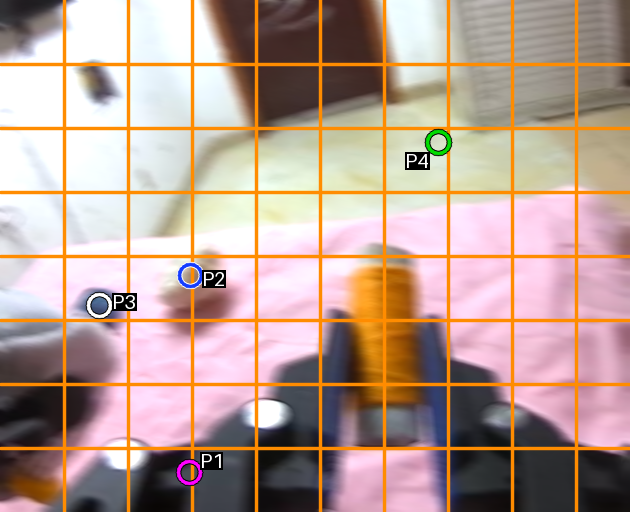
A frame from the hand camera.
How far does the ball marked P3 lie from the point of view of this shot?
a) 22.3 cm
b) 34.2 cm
b
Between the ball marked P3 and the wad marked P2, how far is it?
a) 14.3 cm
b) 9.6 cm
b
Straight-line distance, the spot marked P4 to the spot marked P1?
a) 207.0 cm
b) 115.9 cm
a
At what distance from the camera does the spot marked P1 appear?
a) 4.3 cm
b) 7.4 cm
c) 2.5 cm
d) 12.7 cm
b
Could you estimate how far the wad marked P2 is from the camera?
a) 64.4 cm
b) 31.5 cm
b
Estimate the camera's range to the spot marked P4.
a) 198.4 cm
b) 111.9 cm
a
